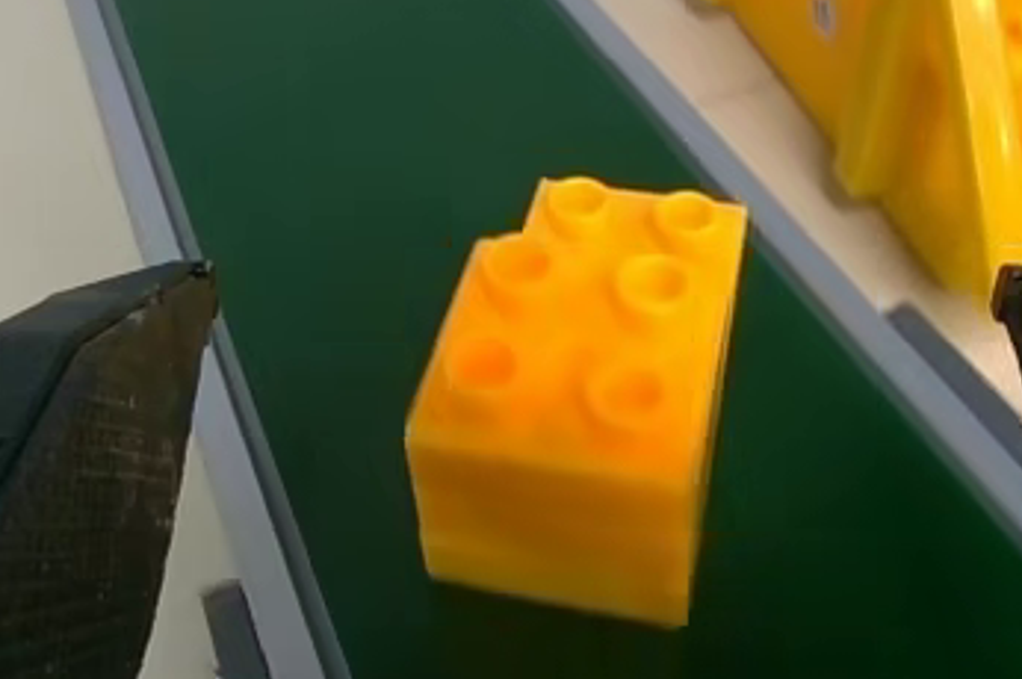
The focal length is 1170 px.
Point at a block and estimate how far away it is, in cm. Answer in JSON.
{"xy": [562, 423], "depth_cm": 11.2}
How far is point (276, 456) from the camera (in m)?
0.14
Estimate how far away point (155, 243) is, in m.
0.17
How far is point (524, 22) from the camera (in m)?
0.20
